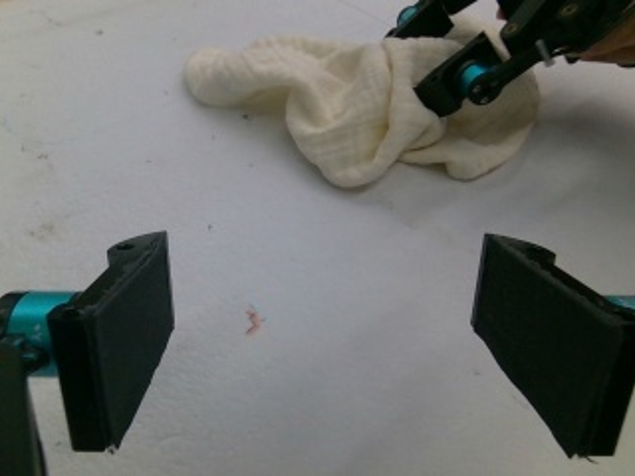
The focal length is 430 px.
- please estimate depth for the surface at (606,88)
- About 32.1cm.
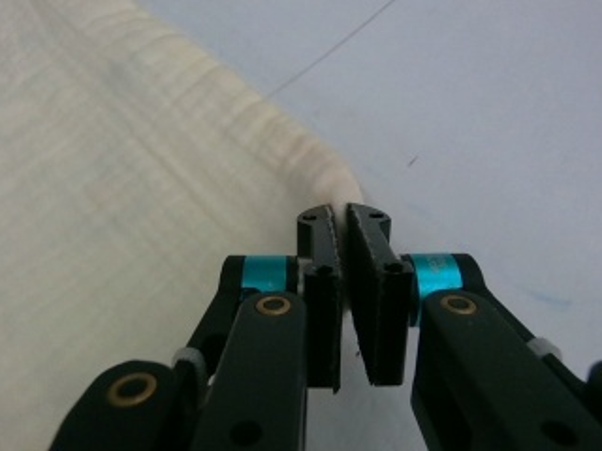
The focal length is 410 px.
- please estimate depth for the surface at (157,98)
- About 15.2cm.
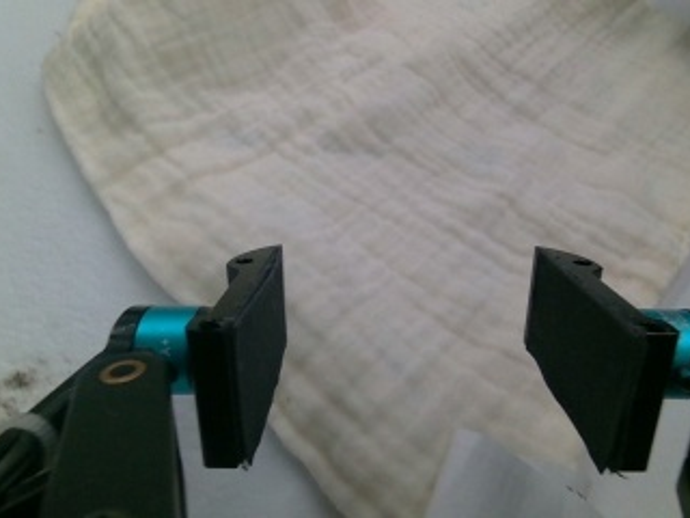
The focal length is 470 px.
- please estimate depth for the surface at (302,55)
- About 21.7cm.
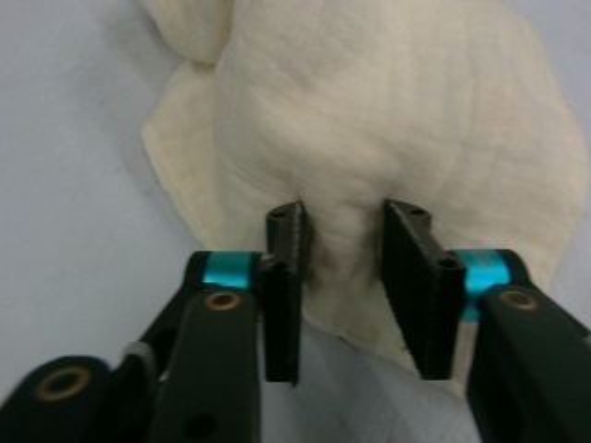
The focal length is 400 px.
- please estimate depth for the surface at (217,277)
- About 7.3cm.
